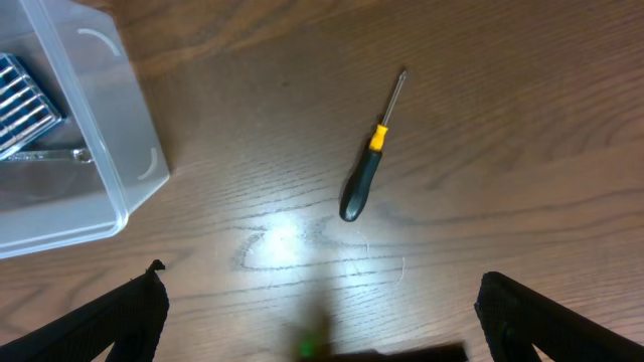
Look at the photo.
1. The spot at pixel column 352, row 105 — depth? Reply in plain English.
The camera sees the spot at pixel column 352, row 105 at a depth of 30.1 centimetres.
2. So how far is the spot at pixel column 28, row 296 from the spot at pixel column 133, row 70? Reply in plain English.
distance from the spot at pixel column 28, row 296 to the spot at pixel column 133, row 70 is roughly 32.0 centimetres
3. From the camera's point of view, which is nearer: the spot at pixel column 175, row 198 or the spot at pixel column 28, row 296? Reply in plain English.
Between the spot at pixel column 175, row 198 and the spot at pixel column 28, row 296, the one closer to the camera is the spot at pixel column 175, row 198.
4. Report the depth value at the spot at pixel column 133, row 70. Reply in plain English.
The camera sees the spot at pixel column 133, row 70 at a depth of 30.4 centimetres.
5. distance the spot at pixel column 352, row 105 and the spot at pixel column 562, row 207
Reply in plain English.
As the crow flies, the spot at pixel column 352, row 105 to the spot at pixel column 562, row 207 is 23.3 centimetres.
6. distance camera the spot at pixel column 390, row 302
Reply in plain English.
Seen from the camera, the spot at pixel column 390, row 302 lies at a depth of 36.9 centimetres.
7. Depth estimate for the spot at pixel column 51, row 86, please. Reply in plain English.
The distance from the camera to the spot at pixel column 51, row 86 is 30.8 centimetres.
